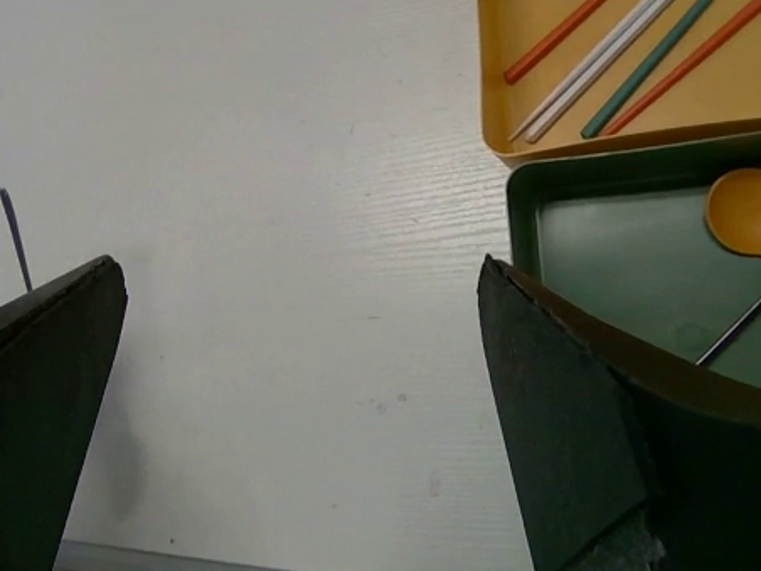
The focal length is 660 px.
Q1. How far apart sideways are the gripper tips and the green tray at <606, 224>, and in what direction?
A1. 16.3 centimetres right

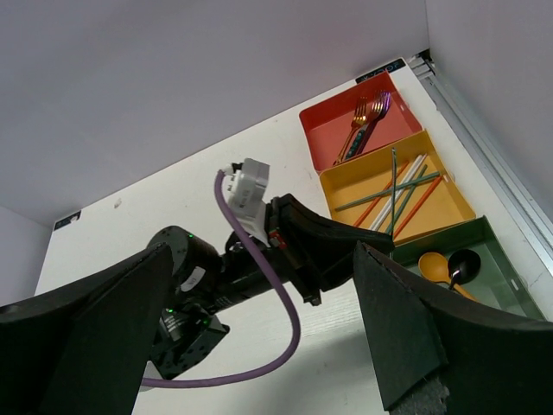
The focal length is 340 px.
Q2. How far apart sideways are the gripper tips and the green tray at <498, 289>, and in what direction?
A2. 30.9 centimetres right

